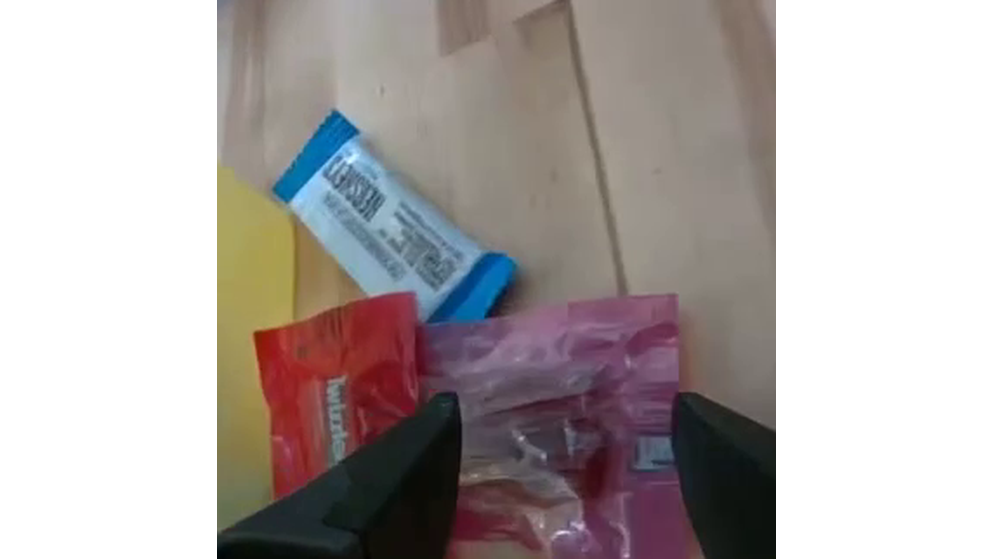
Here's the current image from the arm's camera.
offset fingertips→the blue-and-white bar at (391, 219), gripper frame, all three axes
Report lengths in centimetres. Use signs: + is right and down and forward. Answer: (-4.4, -2.8, 5.6)
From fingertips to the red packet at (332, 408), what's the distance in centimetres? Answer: 6.3
